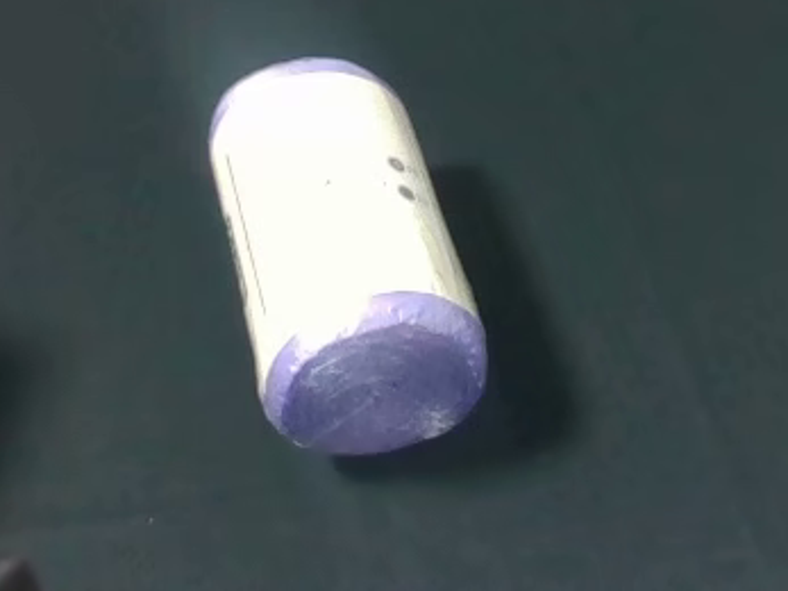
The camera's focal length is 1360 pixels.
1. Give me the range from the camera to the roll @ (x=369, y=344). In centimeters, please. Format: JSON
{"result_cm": 37.6}
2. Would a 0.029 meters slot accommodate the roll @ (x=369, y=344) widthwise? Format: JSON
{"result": false}
